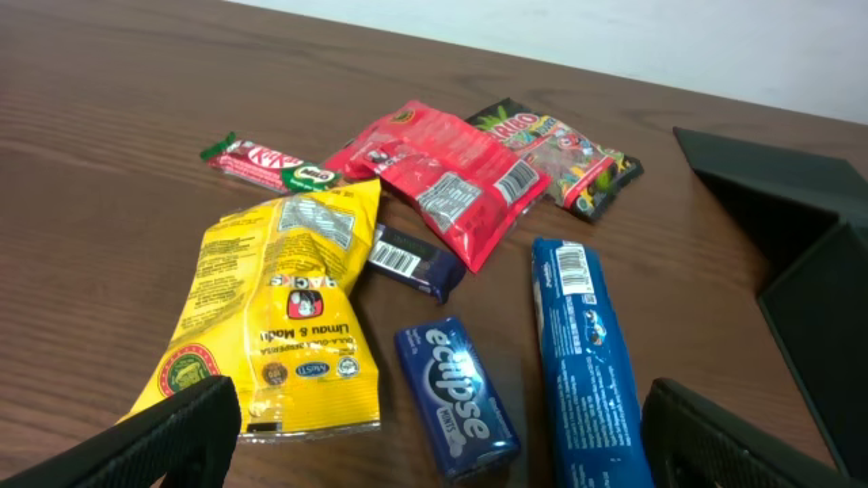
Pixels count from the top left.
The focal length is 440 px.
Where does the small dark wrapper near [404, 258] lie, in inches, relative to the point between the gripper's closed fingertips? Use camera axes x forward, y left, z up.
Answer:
[7.3, 0.8, 1.0]
